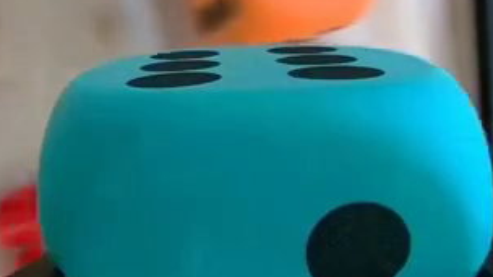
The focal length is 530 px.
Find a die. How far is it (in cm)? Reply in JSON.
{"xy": [266, 203], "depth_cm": 7.8}
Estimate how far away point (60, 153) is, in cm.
8.1
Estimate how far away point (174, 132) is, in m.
0.076
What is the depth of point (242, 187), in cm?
7.7
